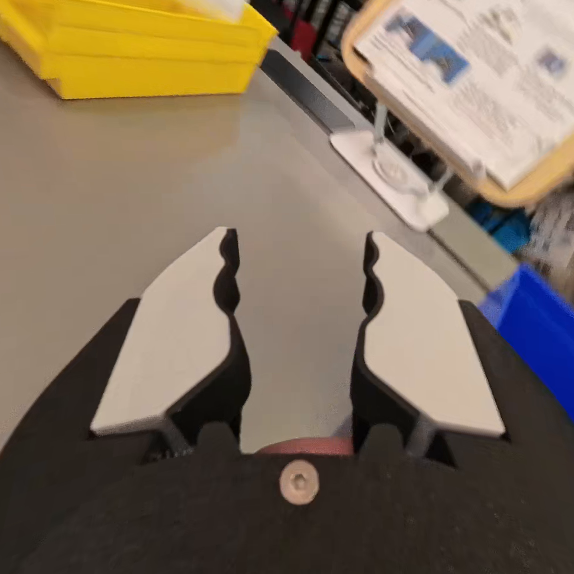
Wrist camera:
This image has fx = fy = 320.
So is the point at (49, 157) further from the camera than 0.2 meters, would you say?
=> Yes
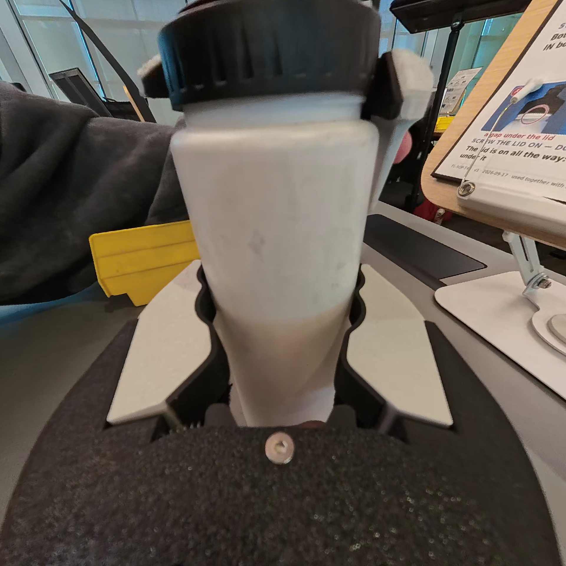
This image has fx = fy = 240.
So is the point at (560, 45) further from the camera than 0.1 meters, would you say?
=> Yes
